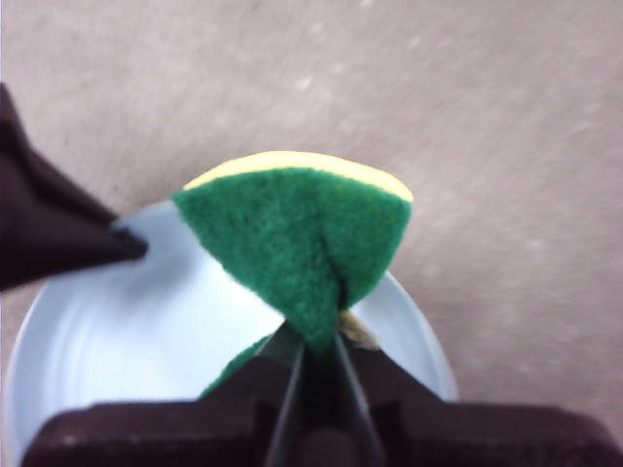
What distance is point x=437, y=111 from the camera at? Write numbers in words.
Forty centimetres.
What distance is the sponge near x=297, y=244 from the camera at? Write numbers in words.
Eleven centimetres.
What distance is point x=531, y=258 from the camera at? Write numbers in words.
Thirty-three centimetres.
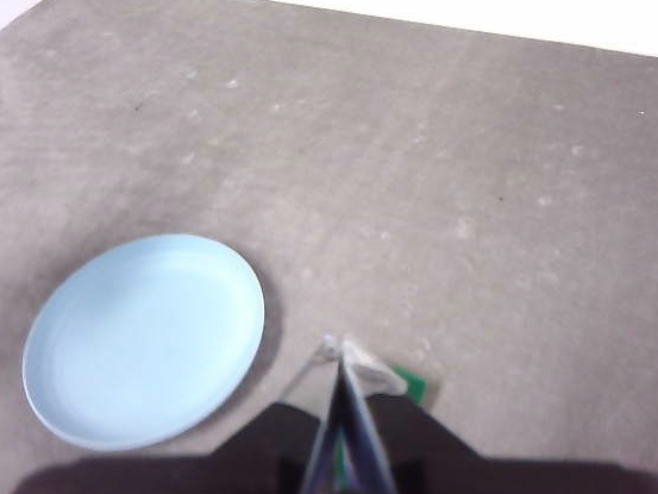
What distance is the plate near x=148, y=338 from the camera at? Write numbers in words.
Forty-six centimetres.
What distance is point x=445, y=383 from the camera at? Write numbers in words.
Forty-two centimetres.
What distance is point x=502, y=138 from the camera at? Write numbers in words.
Fifty-eight centimetres.
